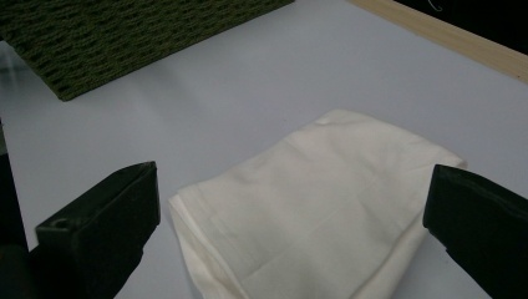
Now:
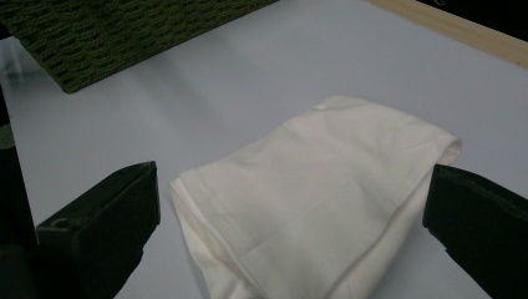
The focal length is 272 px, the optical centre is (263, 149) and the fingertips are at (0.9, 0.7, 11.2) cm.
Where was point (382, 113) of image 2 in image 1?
[386, 132]
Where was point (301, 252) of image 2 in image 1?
[304, 276]
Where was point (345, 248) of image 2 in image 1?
[349, 272]
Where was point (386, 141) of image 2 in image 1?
[390, 160]
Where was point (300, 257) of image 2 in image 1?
[303, 281]
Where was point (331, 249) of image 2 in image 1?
[335, 273]
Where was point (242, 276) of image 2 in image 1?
out of view
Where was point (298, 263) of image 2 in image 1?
[300, 288]
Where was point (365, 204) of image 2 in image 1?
[369, 227]
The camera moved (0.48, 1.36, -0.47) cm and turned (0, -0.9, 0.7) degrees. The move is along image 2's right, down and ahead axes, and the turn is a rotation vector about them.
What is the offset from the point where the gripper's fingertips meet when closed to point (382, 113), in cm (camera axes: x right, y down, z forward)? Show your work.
Same point in image 1: (386, 132)
Lens distortion: small
With the camera's turn undone = (386, 132) rotated by (0, 0.9, -0.7) degrees = (391, 130)
Shift in y = 130 - 113 = 17 px
Pixels from centre = 130 - 149 = -19 px
Depth = (focal length * move down - pixels from centre * move ahead) / shift = (272 * 1.36 - (-19) * (-0.47)) / 17 = (369.92 - 8.93) / 17 = 360.99 / 17 = 21.2 cm
Right of the camera = (x - centre x) * depth / focal length = (382 - 263) * 21.2 / 272 = 9.3 cm
Down from the camera = (y - centre y) * depth / focal length = (113 - 149) * 21.2 / 272 = -2.8 cm
Offset = (right, down, depth) - fingertips = (9.3, -2.8, 21.2) - (0.9, 0.7, 11.2) = (8.4, -3.5, 10.0) cm
Would the fingertips close on that exact spot? no
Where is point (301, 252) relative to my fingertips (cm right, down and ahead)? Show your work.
Same point in image 1: (304, 276)
Lens distortion: small
With the camera's turn undone = (304, 276) rotated by (0, 0.9, -0.7) degrees = (310, 276)
Shift in y = 276 - 252 = 24 px
Pixels from centre = 276 - 149 = 127 px
Depth = (focal length * move down - pixels from centre * move ahead) / shift = (272 * 1.36 - 127 * (-0.47)) / 24 = (369.92 - (-59.69)) / 24 = 429.61 / 24 = 17.9 cm
Right of the camera = (x - centre x) * depth / focal length = (301 - 263) * 17.9 / 272 = 2.5 cm
Down from the camera = (y - centre y) * depth / focal length = (252 - 149) * 17.9 / 272 = 6.8 cm
Offset = (right, down, depth) - fingertips = (2.5, 6.8, 17.9) - (0.9, 0.7, 11.2) = (1.6, 6.1, 6.7) cm
Would the fingertips close on that exact spot? no
